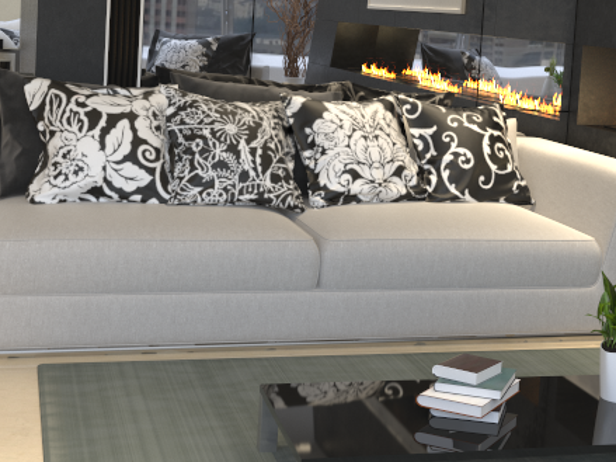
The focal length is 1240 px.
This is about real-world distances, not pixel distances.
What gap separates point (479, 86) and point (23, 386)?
2900 mm

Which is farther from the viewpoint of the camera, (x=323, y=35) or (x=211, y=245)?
(x=323, y=35)

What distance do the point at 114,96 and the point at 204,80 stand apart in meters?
0.53

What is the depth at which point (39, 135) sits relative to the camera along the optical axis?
16.6 ft

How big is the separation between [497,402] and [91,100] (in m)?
2.33

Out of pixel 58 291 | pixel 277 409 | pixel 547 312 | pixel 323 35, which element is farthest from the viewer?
pixel 323 35

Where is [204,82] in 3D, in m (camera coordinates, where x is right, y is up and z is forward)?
(-0.45, 0.64, 5.43)

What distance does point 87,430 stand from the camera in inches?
146

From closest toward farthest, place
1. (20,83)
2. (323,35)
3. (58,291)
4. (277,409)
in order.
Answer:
1. (277,409)
2. (58,291)
3. (20,83)
4. (323,35)

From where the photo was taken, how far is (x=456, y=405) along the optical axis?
3.28m

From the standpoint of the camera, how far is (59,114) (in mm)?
4950

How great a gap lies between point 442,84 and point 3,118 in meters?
2.10

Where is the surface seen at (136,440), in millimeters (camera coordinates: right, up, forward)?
(-474, -583, 3640)

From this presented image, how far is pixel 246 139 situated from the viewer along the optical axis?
5.04 m

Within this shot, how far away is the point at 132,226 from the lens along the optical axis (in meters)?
4.53

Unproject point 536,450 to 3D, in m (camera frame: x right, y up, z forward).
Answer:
(0.58, -0.55, 3.14)

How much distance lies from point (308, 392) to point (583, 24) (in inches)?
129

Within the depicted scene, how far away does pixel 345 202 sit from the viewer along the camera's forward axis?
203 inches

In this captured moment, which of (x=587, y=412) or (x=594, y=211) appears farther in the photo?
(x=594, y=211)

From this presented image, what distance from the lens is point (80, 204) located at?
15.9 feet

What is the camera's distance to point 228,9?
5.75 meters

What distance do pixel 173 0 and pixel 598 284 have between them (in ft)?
7.56

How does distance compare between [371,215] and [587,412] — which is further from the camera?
[371,215]
